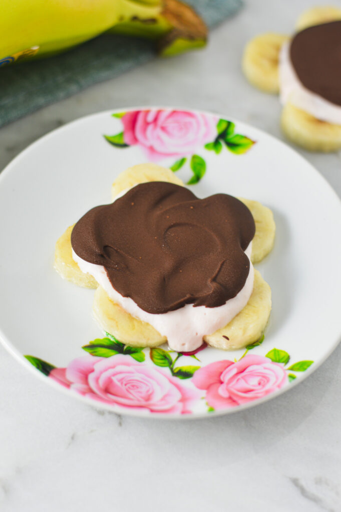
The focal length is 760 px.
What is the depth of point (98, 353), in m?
0.323
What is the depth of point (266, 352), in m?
0.327
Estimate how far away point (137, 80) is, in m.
0.467
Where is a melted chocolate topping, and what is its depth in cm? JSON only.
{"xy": [168, 246], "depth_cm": 33.6}
